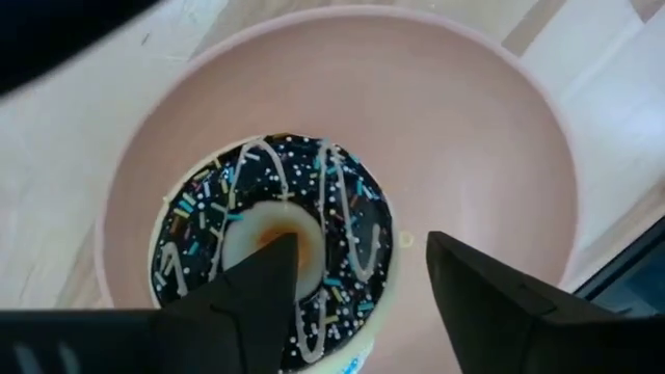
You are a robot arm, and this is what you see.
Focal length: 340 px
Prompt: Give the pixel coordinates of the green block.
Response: I can't spot any green block.

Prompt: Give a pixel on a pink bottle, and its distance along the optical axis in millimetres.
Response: I can't spot any pink bottle.

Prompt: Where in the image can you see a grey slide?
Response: I can't tell, because I don't see any grey slide.

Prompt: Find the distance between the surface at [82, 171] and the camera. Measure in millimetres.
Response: In this image, the depth of the surface at [82, 171] is roughly 136 mm.

